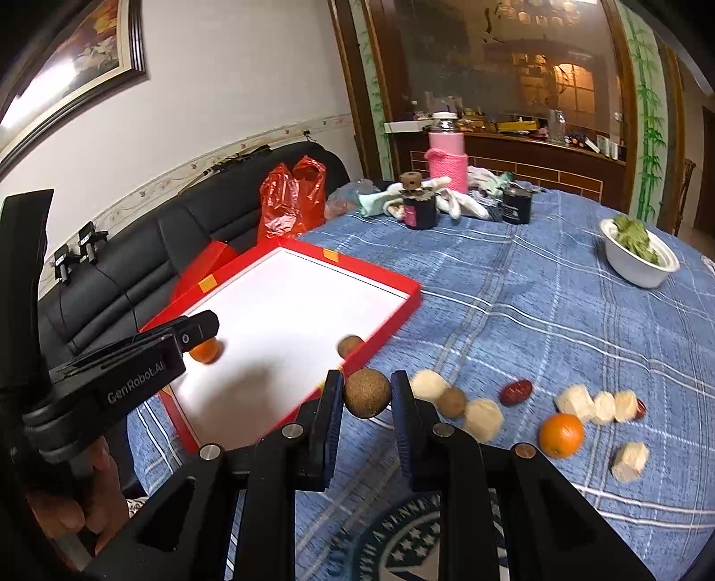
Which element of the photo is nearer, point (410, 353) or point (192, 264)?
point (410, 353)

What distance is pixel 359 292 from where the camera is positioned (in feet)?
1.046

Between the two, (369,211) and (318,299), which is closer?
(318,299)

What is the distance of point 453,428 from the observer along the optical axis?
3.16 inches

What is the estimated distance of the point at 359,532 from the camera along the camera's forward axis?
0.129m

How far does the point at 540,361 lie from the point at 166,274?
1.205 meters

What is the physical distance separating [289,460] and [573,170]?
1.279 meters

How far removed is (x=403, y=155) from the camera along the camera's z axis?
134.8cm

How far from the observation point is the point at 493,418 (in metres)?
0.167

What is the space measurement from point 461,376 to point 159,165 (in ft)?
4.808

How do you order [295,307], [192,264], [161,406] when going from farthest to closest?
[192,264] → [295,307] → [161,406]

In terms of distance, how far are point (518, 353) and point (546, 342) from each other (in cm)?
3.7

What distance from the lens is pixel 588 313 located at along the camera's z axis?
0.767 ft

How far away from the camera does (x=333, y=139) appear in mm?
1585

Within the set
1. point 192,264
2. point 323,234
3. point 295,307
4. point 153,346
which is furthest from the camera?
point 192,264

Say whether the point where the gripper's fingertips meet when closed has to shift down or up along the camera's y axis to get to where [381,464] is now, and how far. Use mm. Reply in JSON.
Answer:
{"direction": "down", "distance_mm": 72}

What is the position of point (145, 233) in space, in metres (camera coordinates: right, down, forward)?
(-0.895, -0.302, 0.826)

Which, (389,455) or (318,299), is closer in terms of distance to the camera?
(389,455)

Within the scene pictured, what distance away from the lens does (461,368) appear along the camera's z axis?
0.219 metres

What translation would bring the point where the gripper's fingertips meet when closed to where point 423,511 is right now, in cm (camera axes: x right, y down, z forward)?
(3.6, 9.3, 0.9)

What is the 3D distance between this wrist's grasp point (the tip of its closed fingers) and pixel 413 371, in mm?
112

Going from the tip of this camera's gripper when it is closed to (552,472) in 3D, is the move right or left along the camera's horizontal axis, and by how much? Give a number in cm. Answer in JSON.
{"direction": "right", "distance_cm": 5.1}

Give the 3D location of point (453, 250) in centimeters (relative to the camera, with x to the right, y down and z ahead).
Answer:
(12.1, -7.8, 35.9)

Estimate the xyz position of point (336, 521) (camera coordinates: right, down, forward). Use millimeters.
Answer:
(-18, 136, 136)

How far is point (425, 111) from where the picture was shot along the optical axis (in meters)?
1.258

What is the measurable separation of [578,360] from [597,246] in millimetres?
276

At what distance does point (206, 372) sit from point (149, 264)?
0.945 meters
